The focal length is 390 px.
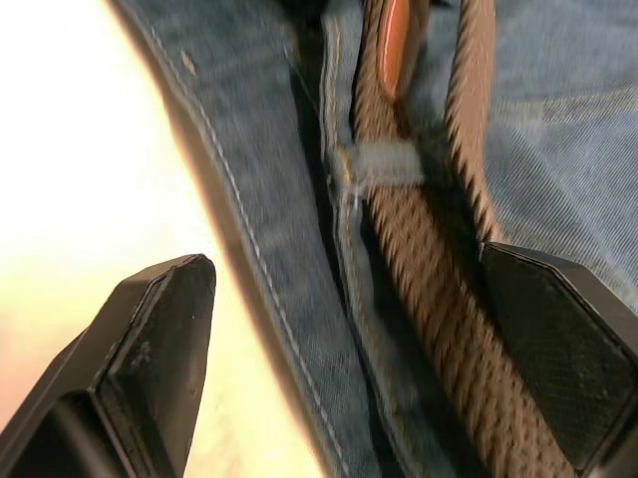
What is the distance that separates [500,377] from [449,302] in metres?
0.020

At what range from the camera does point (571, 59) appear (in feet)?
0.603

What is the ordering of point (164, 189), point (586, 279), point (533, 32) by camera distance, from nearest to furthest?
point (586, 279) → point (164, 189) → point (533, 32)

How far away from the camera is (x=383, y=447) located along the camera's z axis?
11.3 centimetres

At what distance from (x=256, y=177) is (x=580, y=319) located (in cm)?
9.9

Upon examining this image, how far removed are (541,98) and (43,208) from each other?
201 mm

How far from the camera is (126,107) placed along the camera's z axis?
0.489 feet

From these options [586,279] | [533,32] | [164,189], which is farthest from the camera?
[533,32]

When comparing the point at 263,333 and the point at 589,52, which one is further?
the point at 589,52

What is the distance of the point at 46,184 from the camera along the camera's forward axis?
0.436 ft

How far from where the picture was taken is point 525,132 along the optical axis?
0.529 ft

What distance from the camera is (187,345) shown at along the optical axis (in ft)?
0.258

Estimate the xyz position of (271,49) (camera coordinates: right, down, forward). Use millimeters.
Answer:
(-18, -72, 151)

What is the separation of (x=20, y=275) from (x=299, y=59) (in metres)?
0.121

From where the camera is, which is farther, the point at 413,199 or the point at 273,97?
the point at 273,97

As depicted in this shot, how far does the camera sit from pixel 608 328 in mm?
60

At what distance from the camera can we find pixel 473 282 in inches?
3.84

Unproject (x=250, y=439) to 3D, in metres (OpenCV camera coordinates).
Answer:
(-0.020, 0.059, 0.113)

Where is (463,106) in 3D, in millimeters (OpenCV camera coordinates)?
(39, -35, 105)

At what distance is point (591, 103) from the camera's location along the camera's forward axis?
17.8 centimetres

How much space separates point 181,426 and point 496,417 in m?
0.067
